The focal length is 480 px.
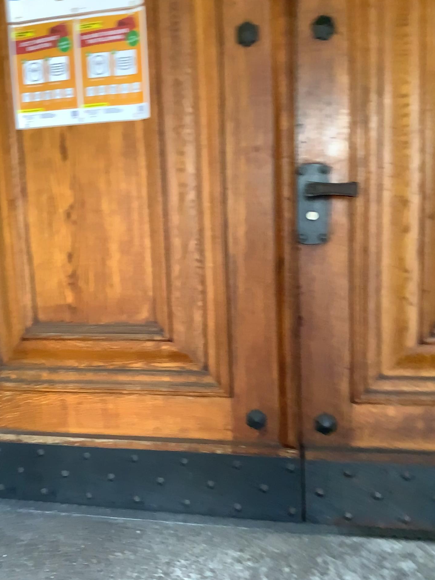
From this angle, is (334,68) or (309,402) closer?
(334,68)

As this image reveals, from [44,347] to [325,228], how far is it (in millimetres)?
954

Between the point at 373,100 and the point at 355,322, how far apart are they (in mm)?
603

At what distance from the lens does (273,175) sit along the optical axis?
4.45 ft

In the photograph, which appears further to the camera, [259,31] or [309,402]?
[309,402]

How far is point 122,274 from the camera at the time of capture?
1.48 m

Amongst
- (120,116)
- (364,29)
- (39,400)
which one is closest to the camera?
(364,29)

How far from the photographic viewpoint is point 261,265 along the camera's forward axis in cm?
140

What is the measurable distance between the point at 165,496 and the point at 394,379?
0.79 m

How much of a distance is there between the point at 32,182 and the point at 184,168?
1.58 ft

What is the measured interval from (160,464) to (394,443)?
705 mm

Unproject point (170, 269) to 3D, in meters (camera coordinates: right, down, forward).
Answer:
(-0.14, -0.06, 1.44)

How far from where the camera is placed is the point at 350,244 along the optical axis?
135 centimetres

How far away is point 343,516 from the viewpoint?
4.72 feet

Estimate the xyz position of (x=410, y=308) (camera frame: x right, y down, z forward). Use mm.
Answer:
(527, 51, 1326)

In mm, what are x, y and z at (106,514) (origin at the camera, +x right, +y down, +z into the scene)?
(-349, 703, 1529)

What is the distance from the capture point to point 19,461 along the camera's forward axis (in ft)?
5.35

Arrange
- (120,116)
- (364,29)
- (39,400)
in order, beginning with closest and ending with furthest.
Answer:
(364,29)
(120,116)
(39,400)

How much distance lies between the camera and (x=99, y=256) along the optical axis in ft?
4.86

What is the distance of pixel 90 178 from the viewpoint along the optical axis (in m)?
1.45

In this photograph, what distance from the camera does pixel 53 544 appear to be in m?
1.41

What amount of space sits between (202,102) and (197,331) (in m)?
0.66

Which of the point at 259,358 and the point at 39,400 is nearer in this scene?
the point at 259,358
